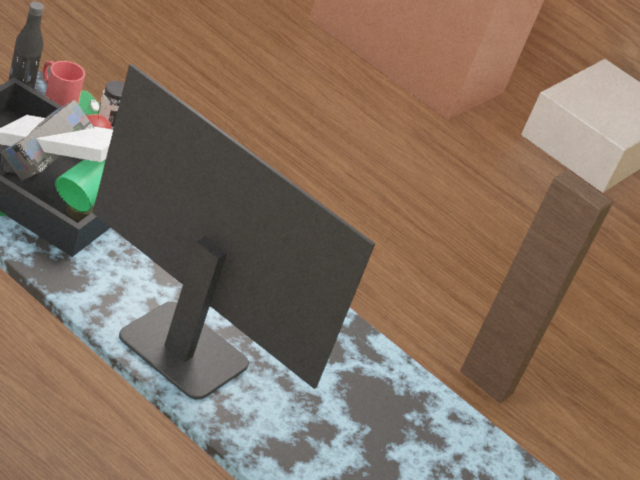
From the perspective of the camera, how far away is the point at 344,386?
299.4 centimetres

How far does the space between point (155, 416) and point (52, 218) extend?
1127 millimetres

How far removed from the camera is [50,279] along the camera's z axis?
117.58 inches

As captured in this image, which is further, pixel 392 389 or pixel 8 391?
pixel 8 391

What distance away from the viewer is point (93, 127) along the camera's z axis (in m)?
3.19

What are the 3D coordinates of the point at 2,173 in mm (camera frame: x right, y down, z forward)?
(-664, -139, 3182)

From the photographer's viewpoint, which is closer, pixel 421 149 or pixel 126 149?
pixel 126 149

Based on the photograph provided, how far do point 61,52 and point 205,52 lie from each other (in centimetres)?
53.4

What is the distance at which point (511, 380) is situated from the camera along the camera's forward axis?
172.75 inches

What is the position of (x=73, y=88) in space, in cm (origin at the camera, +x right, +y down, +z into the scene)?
(-54.6, -33.5, 336.8)

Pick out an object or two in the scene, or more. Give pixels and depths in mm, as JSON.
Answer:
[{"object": "mug", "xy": [63, 81], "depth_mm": 3349}, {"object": "cup", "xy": [80, 184], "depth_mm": 3061}]

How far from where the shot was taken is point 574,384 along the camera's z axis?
4614mm

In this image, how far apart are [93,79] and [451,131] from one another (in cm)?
130.0

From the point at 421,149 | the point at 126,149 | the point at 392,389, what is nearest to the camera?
the point at 126,149

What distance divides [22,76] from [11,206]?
41.2 cm

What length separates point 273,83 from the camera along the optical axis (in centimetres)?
539.0

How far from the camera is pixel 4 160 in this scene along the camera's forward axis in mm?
3203

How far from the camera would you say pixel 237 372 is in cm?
292.4
